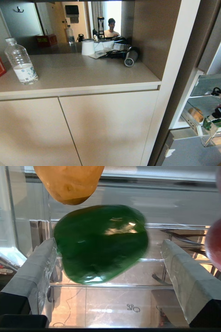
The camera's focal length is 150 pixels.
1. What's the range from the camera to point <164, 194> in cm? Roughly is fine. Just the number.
23
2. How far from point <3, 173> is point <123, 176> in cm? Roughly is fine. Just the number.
15
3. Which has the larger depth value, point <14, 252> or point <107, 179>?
point <107, 179>
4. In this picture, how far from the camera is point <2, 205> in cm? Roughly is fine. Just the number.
13
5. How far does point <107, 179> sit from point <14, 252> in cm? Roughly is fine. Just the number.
15
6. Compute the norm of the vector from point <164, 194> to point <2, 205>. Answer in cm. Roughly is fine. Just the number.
21
